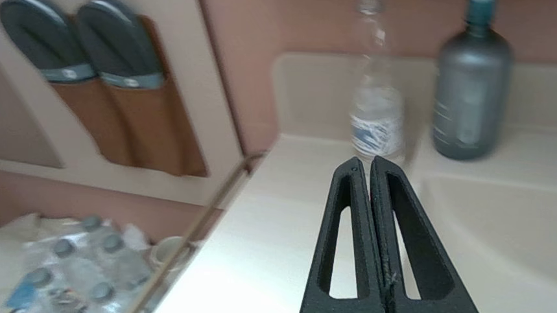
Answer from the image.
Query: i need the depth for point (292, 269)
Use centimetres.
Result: 47.2cm from the camera.
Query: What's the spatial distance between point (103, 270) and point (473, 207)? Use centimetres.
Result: I'd say 85.4cm.
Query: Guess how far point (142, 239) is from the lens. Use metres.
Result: 1.142m from the camera.
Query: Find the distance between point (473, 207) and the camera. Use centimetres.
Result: Roughly 44.2cm.
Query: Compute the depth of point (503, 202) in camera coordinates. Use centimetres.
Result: The camera is 42.5cm from point (503, 202).
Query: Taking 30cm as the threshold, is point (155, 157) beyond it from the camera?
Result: yes
